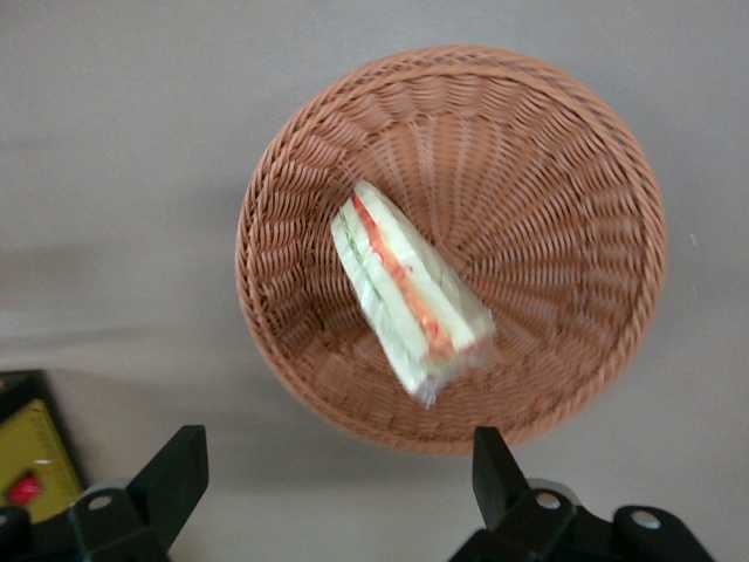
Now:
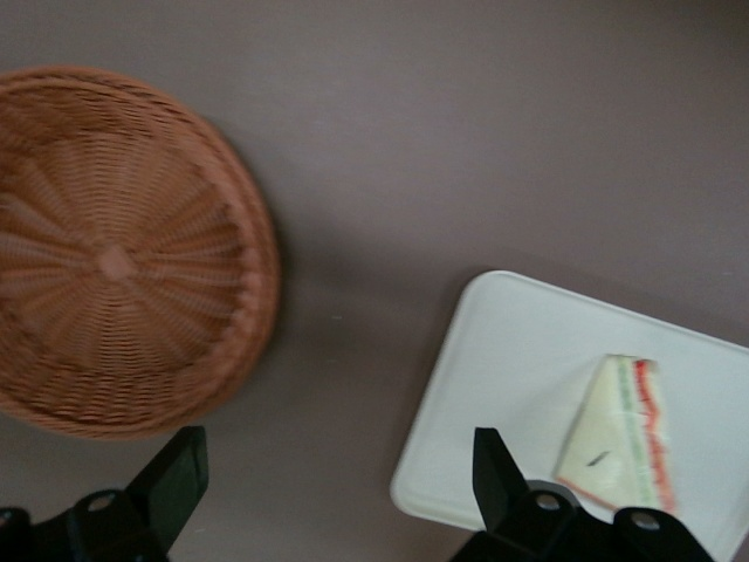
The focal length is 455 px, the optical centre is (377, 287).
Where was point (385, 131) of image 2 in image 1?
out of view
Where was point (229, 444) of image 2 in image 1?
[592, 413]
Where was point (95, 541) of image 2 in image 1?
on the gripper
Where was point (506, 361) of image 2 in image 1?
out of view
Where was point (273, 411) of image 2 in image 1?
[635, 365]
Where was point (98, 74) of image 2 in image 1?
[409, 56]
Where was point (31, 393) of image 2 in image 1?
[407, 424]
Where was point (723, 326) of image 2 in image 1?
out of view
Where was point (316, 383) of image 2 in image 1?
[681, 320]
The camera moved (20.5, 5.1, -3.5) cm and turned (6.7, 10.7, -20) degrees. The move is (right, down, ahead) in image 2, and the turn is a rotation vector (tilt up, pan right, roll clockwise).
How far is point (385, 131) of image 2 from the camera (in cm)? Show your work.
Same point in image 1: out of view, so can't triangulate
Depth by eye ≈ 38.4 cm
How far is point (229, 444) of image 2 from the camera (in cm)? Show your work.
Same point in image 1: (592, 413)
Lens distortion: small
Corrected for the turn = (592, 413) rotated by (-6.7, -10.7, 20) degrees = (441, 514)
Disparity in x = 441 − 229 = 212 px
Pixels from centre = 441 − 377 = 64 px
Depth = (focal length × move right − pixels from centre × move ahead) / disparity = (455 × 20.5 − 64 × (-3.5)) / 212 = (9327.5 − (-224)) / 212 = 9551.5 / 212 = 45.1 cm
